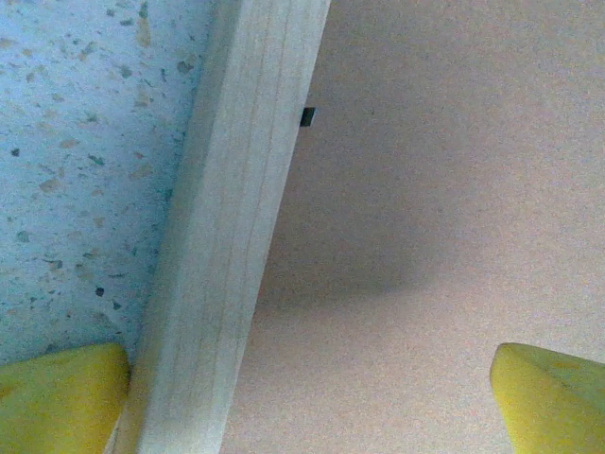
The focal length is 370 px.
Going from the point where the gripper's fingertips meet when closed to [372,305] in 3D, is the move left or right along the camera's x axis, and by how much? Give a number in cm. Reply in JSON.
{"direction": "right", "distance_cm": 2.3}

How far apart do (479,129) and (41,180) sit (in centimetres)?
14.1

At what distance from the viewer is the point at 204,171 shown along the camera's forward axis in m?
0.077

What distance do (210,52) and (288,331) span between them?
8.0 cm

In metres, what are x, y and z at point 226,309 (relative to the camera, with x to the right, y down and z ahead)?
(-0.018, 0.019, 0.085)

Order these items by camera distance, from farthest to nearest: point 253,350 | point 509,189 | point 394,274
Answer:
point 509,189
point 394,274
point 253,350

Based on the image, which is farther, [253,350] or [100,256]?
[253,350]

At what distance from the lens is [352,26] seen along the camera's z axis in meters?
0.109

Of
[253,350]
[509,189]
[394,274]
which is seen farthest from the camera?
[509,189]

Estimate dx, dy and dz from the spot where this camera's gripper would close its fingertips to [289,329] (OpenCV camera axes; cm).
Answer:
(-0.5, -0.2, 2.1)

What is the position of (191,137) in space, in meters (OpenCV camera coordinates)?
(-0.026, -0.021, 0.086)

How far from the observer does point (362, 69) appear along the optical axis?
11.3cm

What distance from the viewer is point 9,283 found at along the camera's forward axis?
0.258 feet

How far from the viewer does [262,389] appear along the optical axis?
113 millimetres

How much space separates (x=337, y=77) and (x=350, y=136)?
0.059ft

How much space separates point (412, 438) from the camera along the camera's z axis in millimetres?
151

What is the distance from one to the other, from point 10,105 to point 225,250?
52 mm

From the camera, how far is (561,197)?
174 millimetres

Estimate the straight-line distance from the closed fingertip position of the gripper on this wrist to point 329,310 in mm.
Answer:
29

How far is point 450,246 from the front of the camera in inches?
5.60

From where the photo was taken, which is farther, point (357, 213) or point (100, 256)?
point (357, 213)

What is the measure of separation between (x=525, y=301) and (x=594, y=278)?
0.063 metres

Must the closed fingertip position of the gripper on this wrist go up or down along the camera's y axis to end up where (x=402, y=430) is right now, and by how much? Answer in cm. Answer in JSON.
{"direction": "down", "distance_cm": 4.8}

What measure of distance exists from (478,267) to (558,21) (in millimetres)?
107

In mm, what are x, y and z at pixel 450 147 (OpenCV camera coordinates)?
(54, -29, 134)

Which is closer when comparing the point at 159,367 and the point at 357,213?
the point at 159,367

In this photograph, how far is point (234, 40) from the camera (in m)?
0.076
